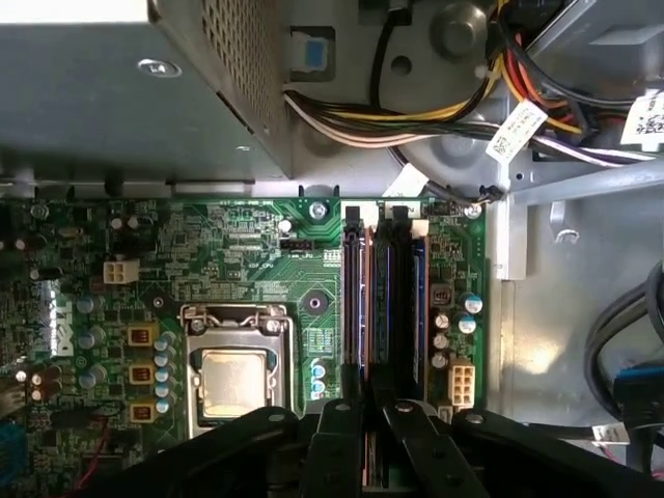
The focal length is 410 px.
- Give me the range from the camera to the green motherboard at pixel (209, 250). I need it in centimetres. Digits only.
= 19.4
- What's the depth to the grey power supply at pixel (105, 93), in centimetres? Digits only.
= 7.5
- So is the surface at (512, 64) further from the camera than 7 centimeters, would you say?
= Yes
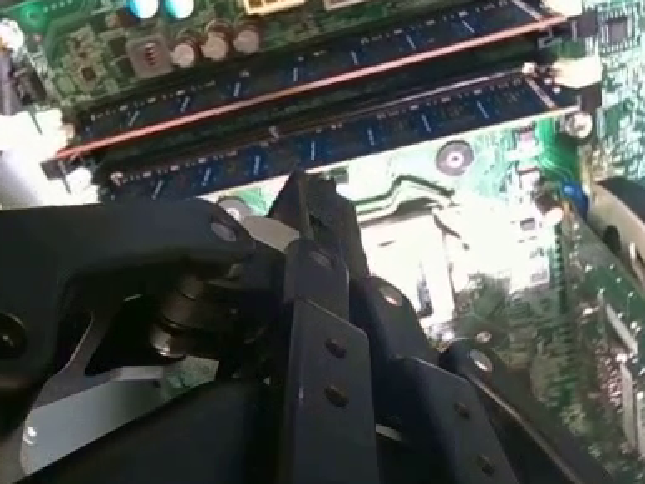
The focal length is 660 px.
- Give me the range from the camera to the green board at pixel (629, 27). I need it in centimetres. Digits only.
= 19.2
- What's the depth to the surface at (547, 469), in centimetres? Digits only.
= 10.0
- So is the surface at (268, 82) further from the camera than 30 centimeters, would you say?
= No
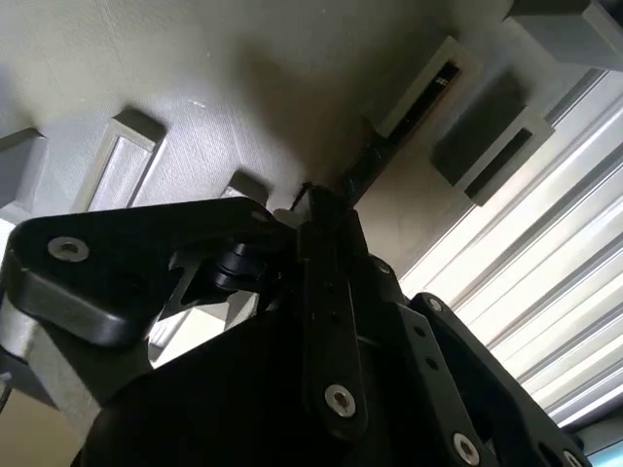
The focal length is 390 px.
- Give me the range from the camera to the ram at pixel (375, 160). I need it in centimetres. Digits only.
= 13.8
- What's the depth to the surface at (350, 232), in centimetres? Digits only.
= 12.4
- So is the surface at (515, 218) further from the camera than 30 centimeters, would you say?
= No
